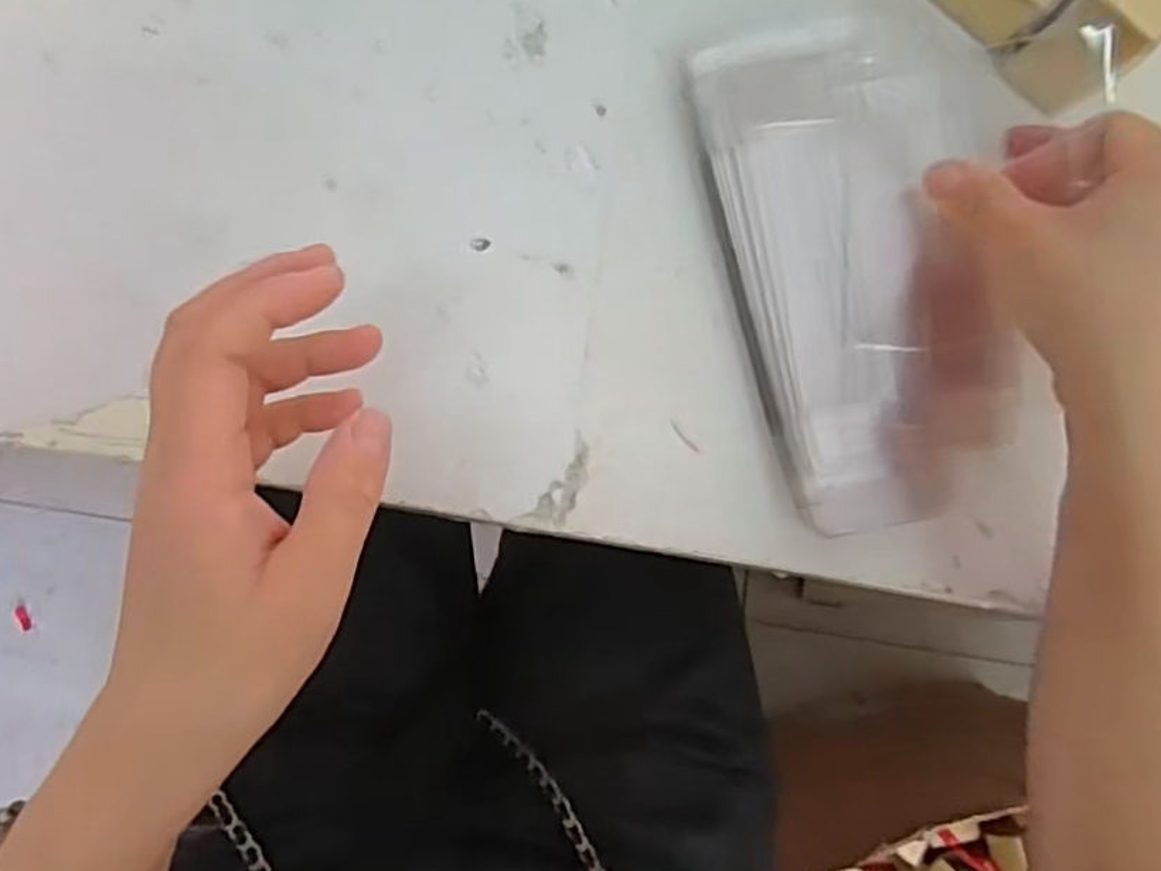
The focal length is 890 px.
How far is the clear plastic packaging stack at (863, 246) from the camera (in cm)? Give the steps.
Edge pixels: (804, 24), (908, 521)
True size ≈ 20.7 cm
Size in the image = √((908 - 804)² + (521 - 24)²) = 508 px
Depth = focal length · true size / size in the image = 890 · 20.7 / 508 = 36.3 cm
